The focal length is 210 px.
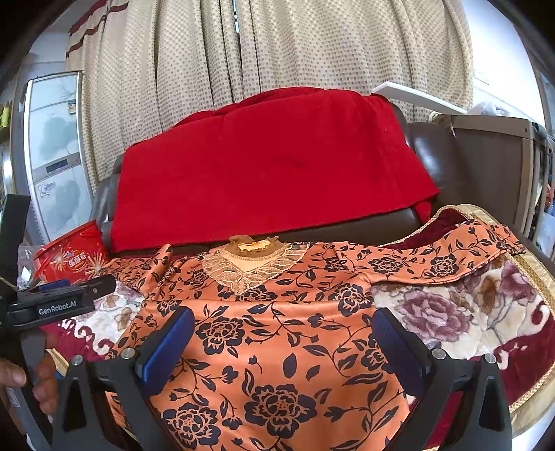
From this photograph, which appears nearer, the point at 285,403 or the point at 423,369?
the point at 423,369

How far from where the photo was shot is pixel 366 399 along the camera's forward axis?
0.336ft

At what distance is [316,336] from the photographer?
15.6cm

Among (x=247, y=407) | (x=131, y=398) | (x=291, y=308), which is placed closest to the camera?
(x=131, y=398)

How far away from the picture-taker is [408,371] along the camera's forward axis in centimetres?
6.5

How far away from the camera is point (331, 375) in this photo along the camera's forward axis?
124 millimetres

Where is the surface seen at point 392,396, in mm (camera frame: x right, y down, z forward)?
(70, 97, 96)

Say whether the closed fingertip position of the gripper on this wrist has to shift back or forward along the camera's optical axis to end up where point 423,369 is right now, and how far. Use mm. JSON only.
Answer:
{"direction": "back", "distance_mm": 74}

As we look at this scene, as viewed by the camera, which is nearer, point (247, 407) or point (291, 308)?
point (247, 407)

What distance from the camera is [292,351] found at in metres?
0.145

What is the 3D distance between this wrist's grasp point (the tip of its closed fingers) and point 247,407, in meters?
0.079

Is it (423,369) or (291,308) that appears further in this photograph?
(291,308)

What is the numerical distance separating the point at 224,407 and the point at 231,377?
0.98 inches

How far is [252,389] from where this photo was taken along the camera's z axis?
0.401 feet

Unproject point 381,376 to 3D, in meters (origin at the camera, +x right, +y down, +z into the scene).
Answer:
(0.067, 0.090, 0.112)

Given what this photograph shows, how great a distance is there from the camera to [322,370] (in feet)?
0.422

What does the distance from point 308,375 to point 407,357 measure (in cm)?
8.1

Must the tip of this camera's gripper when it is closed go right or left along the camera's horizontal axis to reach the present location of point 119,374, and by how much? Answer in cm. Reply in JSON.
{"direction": "left", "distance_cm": 5.7}

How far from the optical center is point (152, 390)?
5.5cm

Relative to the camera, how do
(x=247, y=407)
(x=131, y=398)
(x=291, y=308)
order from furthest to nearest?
1. (x=291, y=308)
2. (x=247, y=407)
3. (x=131, y=398)

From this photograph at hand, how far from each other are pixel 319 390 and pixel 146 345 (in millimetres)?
109

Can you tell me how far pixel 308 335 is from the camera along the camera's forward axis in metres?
0.158

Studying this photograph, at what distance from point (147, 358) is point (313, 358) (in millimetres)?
114

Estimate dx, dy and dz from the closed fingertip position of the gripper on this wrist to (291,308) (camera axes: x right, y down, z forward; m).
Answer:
(0.008, 0.021, 0.051)

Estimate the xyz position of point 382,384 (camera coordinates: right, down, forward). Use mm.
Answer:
(67, 93, 107)

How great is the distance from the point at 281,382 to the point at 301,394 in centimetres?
1.6
